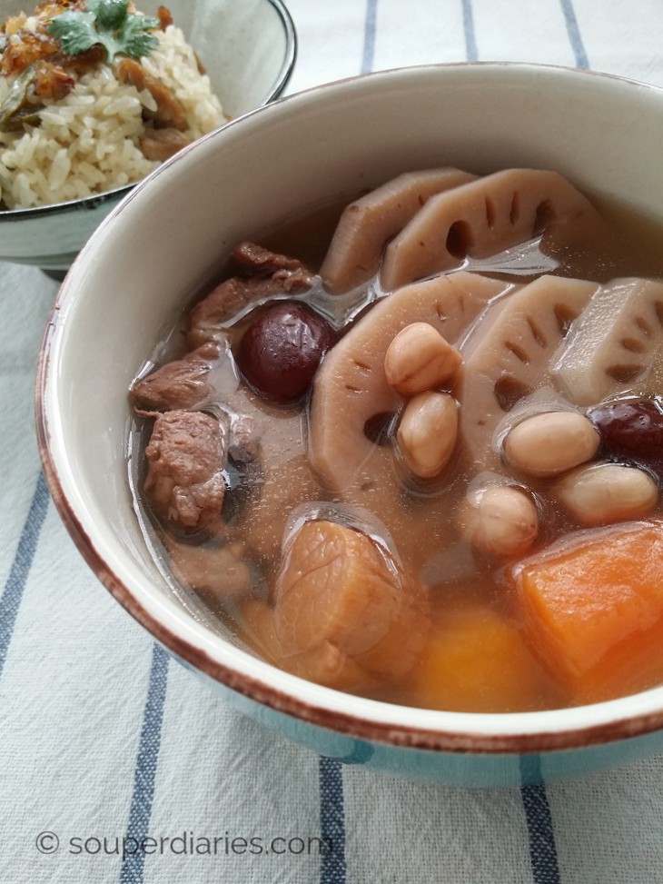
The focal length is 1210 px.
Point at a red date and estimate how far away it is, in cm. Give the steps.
Pixel: (283, 351)
Endpoints: (260, 395), (307, 307)
Apparent size = √((307 - 260)² + (395 - 307)²) = 100 px
Physical size ≈ 2.0 cm
Distance from the camera = focal length · physical size / apparent size = 1210 · 2.0 / 100 = 24.2 cm
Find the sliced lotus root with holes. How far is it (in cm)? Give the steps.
Pixel: (483, 222)
Endpoints: (383, 260), (578, 191)
Apparent size = √((578 - 383)² + (260 - 191)²) = 207 px
Physical size ≈ 4.4 cm
Distance from the camera = focal length · physical size / apparent size = 1210 · 4.4 / 207 = 25.7 cm
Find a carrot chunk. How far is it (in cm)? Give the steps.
Pixel: (479, 666)
Endpoints: (423, 653), (550, 684)
Apparent size = √((550 - 423)² + (684 - 653)²) = 131 px
Physical size ≈ 2.2 cm
Distance from the camera = focal length · physical size / apparent size = 1210 · 2.2 / 131 = 20.3 cm
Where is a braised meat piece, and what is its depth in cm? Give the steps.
Pixel: (247, 289)
Endpoints: (187, 336), (293, 258)
Apparent size = √((293 - 187)² + (336 - 258)²) = 132 px
Physical size ≈ 2.8 cm
Distance from the camera = focal length · physical size / apparent size = 1210 · 2.8 / 132 = 25.7 cm
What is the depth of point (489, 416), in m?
0.23
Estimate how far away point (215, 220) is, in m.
0.25
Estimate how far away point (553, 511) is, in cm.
22.5
